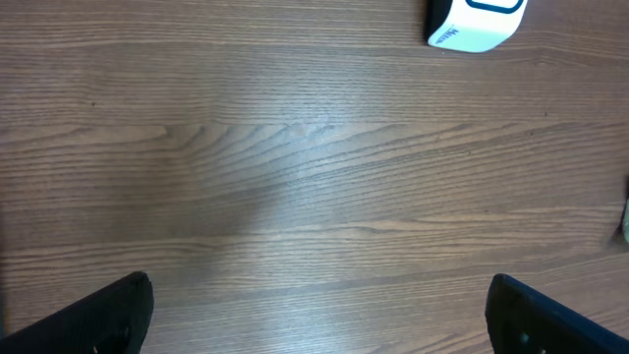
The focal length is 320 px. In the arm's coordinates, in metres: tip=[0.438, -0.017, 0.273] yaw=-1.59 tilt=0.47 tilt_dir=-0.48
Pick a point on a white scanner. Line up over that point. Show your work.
White scanner: pixel (473, 25)
Going straight down, the gripper lands at: (262, 197)
Gap right in the image ≈ 0.224 m
Gap up in the image ≈ 0.192 m
Image right, in the arm's axes = (cos(yaw), sin(yaw)) = (cos(-1.59), sin(-1.59)) = (-0.019, -1.000)
Image up, in the arm's axes = (-sin(yaw), cos(yaw)) = (1.000, -0.019)
Move = gap right × image right + gap up × image up = 0.224 × (-0.019, -1.000) + 0.192 × (1.000, -0.019) = (0.188, -0.228) m
Goal = tip + move = (0.438, -0.017) + (0.188, -0.228) = (0.626, -0.245) m
Distance to move = √(0.188² + (-0.228)²) = 0.296 m
Lined up to begin with (within 0.02 m)? 0.296 ≥ 0.02, so no
